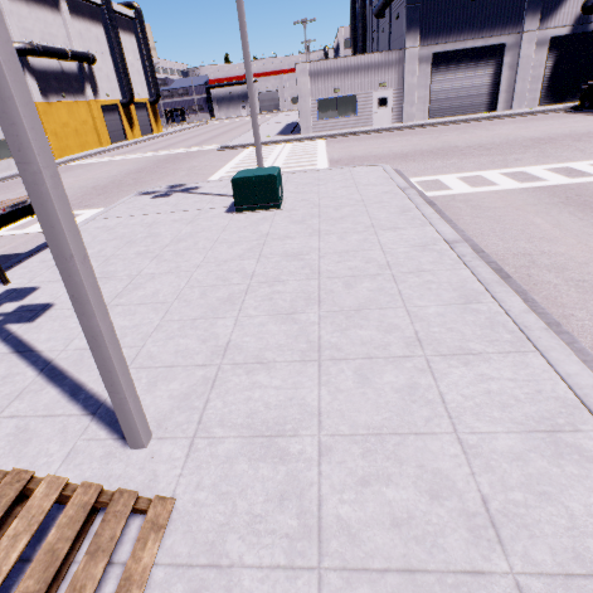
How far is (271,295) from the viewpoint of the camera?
22.1ft

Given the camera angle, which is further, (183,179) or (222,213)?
(183,179)

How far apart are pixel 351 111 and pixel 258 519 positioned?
34350 mm

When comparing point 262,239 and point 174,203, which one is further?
point 174,203

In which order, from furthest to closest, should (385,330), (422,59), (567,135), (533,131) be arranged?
1. (422,59)
2. (533,131)
3. (567,135)
4. (385,330)

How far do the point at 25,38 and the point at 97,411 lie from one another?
46.7 metres

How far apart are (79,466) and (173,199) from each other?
12.7 m

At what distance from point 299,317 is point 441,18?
32.8m

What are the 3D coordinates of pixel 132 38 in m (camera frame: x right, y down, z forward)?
(-23.77, -37.10, 59.47)

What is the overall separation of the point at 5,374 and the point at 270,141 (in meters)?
29.4

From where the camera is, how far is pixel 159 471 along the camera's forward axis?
3.55m

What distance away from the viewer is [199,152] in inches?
1269

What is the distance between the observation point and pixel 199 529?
3.01 metres

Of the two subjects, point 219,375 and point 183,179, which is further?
point 183,179

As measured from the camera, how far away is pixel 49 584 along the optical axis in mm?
2469

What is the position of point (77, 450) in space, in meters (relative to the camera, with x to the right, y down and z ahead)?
(-2.21, 1.55, 3.87)

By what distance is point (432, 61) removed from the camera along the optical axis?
31180 millimetres

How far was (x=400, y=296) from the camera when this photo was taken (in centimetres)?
626

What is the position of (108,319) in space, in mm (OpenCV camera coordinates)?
(-1596, 198, 3343)

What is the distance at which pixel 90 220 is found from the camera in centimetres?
1317

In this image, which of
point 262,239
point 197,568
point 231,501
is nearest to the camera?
point 197,568

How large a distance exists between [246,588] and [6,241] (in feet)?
47.6

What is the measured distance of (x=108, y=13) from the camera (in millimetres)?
49779
